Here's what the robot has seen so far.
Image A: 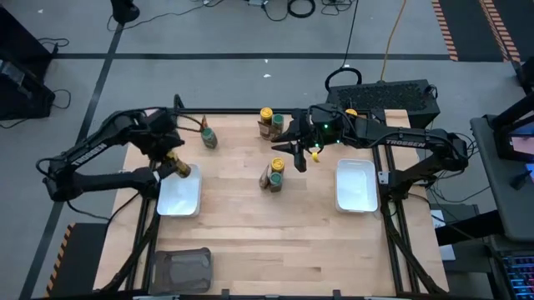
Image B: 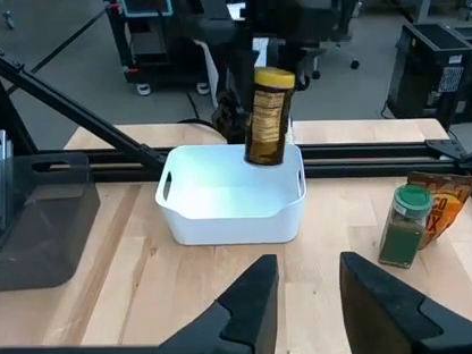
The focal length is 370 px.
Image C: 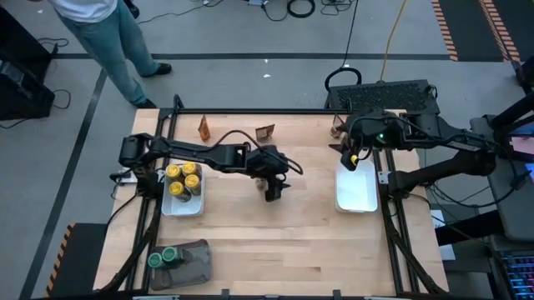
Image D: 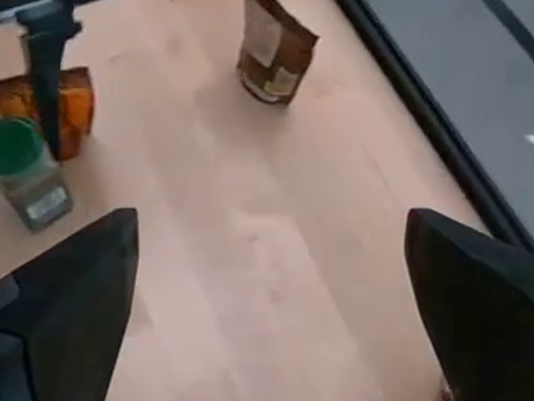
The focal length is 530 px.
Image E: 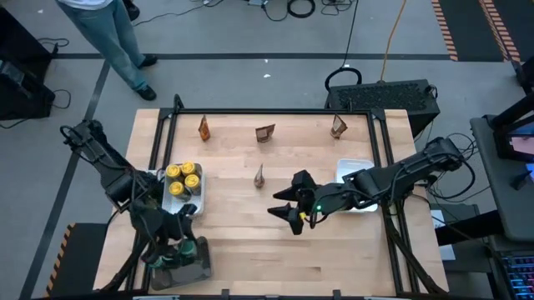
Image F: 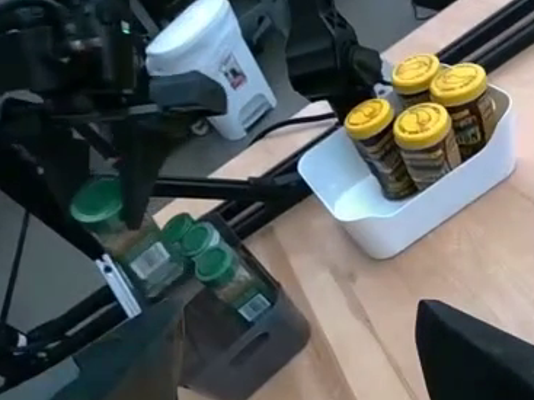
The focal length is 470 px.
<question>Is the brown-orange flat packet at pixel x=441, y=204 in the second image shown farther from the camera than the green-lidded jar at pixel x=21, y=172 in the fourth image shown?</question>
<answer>yes</answer>
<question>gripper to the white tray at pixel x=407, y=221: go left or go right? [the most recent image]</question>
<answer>right</answer>
